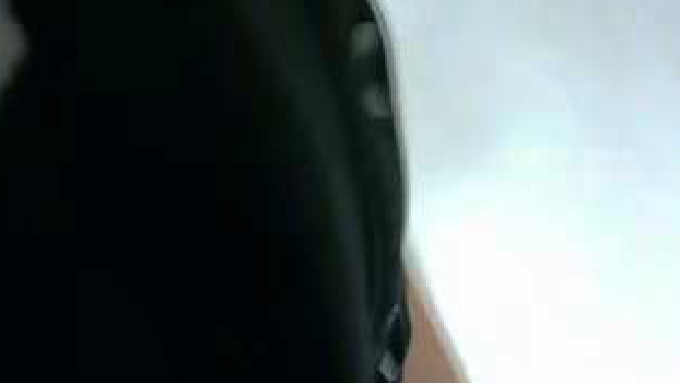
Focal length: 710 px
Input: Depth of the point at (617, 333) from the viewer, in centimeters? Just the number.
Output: 44.6
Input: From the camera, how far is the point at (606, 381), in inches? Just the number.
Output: 19.3
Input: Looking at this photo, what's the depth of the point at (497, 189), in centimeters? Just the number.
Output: 39.6
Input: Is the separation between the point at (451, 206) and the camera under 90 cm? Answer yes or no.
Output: yes
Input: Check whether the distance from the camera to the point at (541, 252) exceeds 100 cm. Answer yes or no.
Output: no
